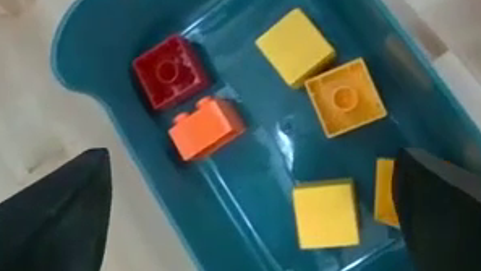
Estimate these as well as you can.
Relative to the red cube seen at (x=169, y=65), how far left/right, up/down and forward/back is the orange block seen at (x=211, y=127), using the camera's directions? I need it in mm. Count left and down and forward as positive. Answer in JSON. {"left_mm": -24, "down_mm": 34, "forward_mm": -23}
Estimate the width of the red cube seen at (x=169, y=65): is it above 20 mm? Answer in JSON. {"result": true}
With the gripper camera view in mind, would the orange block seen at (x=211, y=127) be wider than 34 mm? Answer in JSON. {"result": false}
